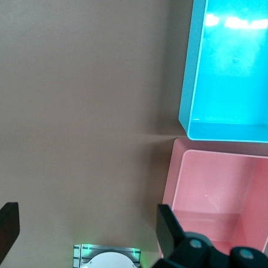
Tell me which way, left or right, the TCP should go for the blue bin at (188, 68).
right
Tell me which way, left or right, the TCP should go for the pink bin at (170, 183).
right
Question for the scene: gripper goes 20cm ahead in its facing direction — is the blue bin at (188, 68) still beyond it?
Yes
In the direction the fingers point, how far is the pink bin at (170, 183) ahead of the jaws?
14.5in from the fingertips.
